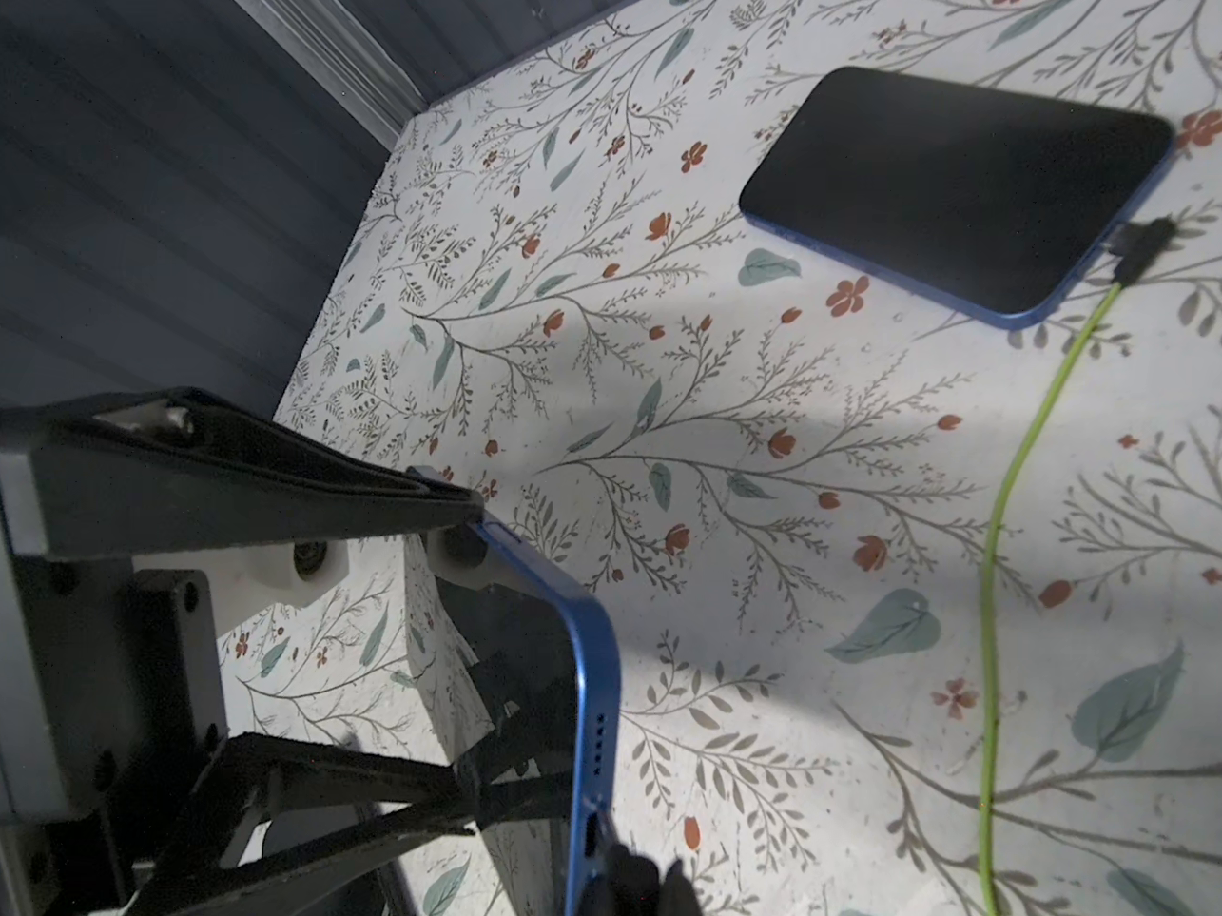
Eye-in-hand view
how wide would u say the black phone at <956, 188> is
I need it in m. Answer in a sentence.
To fit around the black phone at <956, 188>, the fingers should spread 0.078 m.
What's the camera's distance to the black phone at <956, 188>? I need it in m. Answer in a sentence.
The black phone at <956, 188> sits 0.229 m from the camera.
